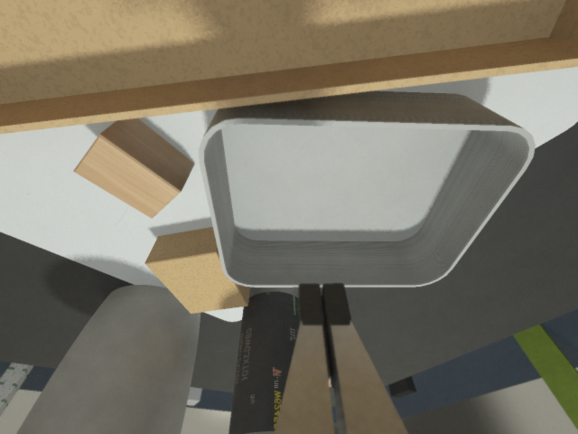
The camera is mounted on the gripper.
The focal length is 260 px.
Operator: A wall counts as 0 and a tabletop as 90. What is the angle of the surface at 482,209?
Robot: 0 deg
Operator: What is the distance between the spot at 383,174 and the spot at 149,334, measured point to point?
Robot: 25.2 centimetres
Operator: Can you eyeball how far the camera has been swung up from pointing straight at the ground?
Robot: 41 deg
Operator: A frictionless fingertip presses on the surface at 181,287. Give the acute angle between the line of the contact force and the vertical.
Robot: 0 deg
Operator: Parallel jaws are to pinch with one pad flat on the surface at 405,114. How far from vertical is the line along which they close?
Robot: 90 deg
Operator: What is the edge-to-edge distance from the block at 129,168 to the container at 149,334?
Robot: 13.4 centimetres
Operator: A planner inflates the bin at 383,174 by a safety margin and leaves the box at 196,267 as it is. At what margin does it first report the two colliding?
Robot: 0.8 centimetres
